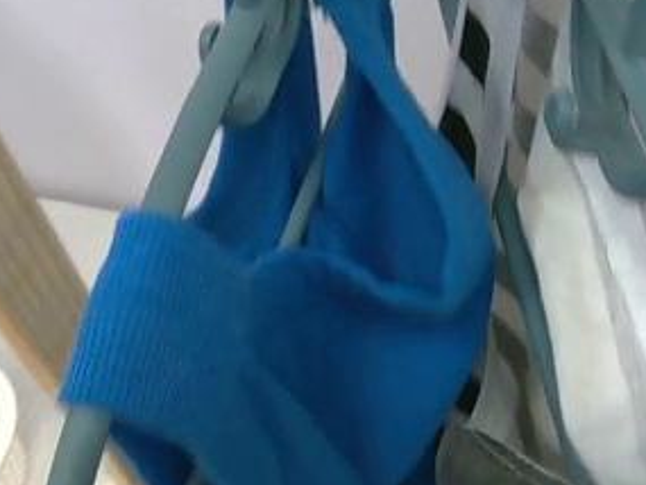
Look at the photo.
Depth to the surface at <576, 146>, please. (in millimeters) 201 mm or so.
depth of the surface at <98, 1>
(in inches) 26 in or so.
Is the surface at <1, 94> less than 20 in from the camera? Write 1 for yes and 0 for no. 0
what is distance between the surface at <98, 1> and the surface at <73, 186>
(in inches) About 10 in.
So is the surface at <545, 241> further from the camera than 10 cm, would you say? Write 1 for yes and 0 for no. 1
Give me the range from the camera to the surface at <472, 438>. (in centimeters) That's 14 cm.
